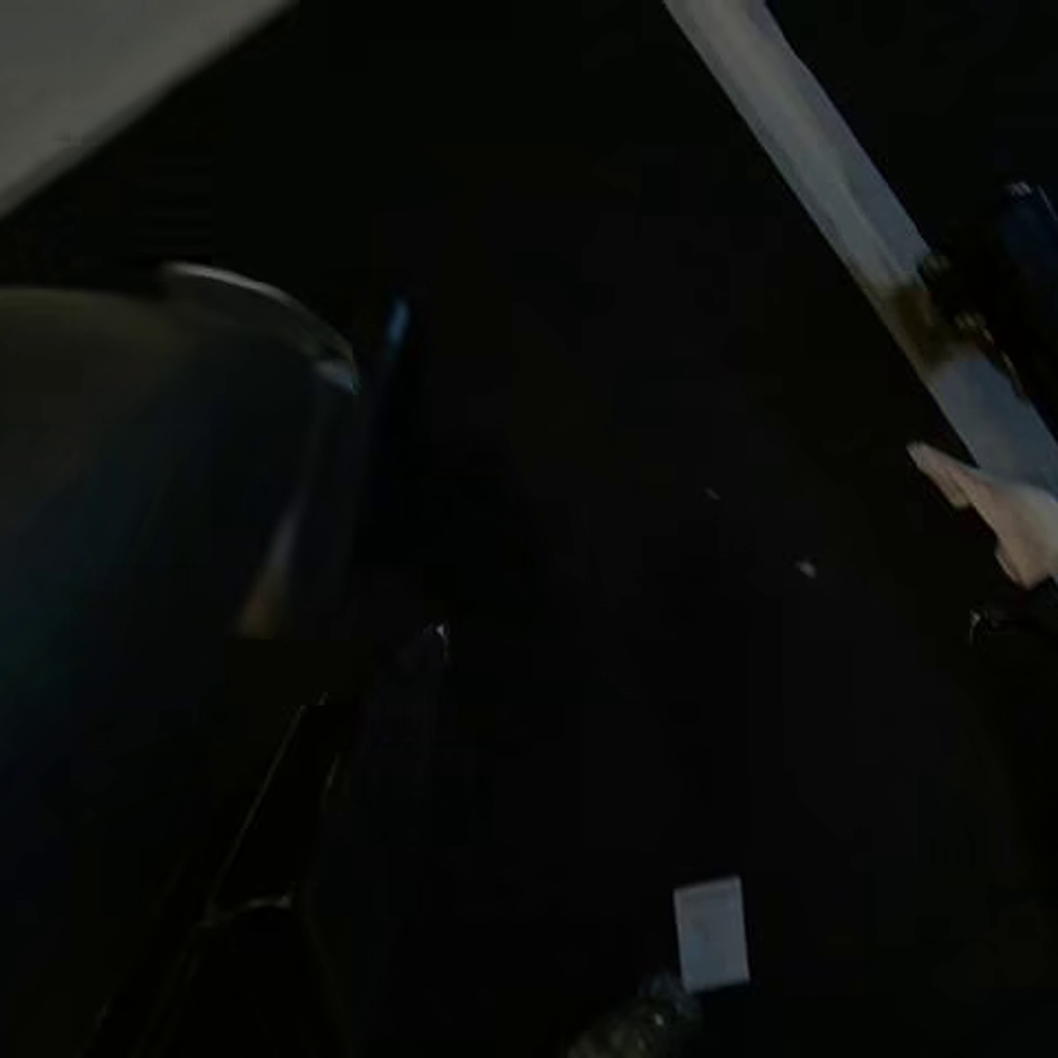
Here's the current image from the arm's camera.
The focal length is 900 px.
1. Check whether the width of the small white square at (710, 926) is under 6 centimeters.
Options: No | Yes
Yes
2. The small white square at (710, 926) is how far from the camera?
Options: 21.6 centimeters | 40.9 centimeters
40.9 centimeters
